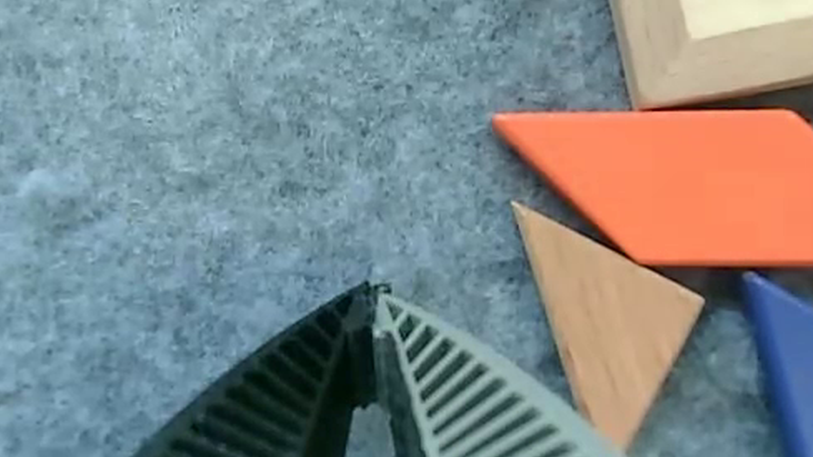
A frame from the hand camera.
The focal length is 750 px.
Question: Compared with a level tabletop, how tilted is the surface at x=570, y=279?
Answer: Approx. 1°

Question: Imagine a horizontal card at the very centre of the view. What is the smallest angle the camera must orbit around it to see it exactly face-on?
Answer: Approx. 8°

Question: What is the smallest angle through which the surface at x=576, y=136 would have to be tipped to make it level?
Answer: Approx. 1°

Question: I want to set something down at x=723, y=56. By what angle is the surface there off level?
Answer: Approx. 6°

